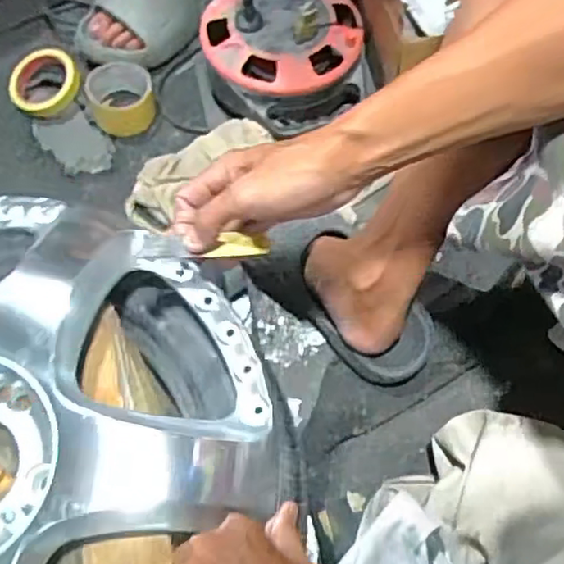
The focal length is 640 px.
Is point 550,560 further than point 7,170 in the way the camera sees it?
No

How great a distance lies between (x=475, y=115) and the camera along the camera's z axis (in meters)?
0.391

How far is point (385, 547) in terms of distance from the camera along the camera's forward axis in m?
0.508

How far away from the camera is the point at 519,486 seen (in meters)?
0.512

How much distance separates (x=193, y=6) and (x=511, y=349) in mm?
625

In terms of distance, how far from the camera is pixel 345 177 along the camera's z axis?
16.86 inches

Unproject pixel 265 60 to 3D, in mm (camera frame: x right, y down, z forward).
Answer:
(-21, -276, 805)

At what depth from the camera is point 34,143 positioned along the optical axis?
88.8cm

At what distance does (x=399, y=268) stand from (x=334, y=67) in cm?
32.9

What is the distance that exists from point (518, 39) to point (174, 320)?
34.0cm

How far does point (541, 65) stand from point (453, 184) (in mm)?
189

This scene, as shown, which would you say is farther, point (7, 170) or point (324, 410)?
point (7, 170)

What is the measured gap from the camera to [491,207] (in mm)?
470

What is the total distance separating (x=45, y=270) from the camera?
0.568 m

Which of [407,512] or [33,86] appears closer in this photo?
[407,512]

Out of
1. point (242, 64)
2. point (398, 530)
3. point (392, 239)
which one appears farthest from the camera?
point (242, 64)

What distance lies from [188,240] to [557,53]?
265 mm

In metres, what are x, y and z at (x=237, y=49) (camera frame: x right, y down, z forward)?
(-0.055, -0.286, 0.797)

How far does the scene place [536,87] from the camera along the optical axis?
1.217ft

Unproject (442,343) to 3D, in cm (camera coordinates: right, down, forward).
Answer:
(17.5, 6.7, 69.8)

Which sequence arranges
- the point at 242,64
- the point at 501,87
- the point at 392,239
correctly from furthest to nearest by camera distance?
the point at 242,64, the point at 392,239, the point at 501,87

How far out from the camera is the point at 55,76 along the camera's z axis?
3.014 feet

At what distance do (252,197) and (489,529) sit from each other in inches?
12.66
